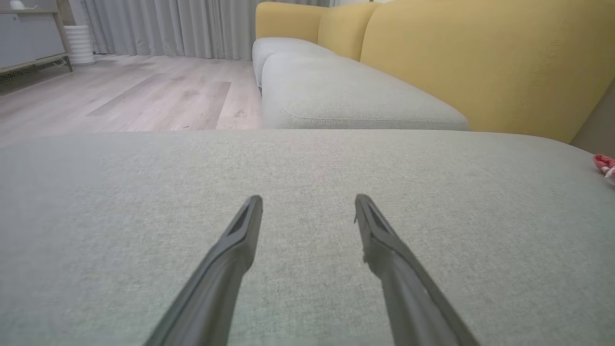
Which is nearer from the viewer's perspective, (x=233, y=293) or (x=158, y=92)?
(x=233, y=293)

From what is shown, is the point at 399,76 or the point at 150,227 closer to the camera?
the point at 150,227

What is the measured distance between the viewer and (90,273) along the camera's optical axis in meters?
0.141

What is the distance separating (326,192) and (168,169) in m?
0.163

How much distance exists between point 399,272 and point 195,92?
2047mm

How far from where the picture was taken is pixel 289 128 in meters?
0.563

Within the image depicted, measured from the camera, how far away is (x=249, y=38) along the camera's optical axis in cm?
310.5

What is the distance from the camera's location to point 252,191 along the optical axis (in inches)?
8.49

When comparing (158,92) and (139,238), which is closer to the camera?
(139,238)

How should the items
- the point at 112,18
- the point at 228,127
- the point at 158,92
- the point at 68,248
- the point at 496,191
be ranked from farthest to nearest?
the point at 112,18 → the point at 158,92 → the point at 228,127 → the point at 496,191 → the point at 68,248

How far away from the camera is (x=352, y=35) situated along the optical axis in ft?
5.076

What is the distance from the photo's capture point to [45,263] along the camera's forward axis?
14.3cm

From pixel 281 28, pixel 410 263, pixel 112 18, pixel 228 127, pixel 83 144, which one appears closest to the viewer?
pixel 410 263

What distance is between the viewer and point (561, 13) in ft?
1.629

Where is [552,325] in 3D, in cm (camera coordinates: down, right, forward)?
(8.9, 15.4, 13.7)

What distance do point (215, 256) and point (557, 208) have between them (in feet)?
1.078

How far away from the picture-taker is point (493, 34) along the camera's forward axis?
634mm

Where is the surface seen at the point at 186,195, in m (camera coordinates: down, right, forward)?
(0.010, -0.106, 0.206)

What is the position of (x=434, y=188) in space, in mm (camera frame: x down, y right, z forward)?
(4, 129, 240)

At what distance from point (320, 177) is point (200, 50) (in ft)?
11.948

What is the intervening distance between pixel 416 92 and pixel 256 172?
2.284 feet

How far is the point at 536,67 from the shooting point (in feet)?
1.801

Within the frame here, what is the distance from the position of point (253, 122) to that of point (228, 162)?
46.37 inches
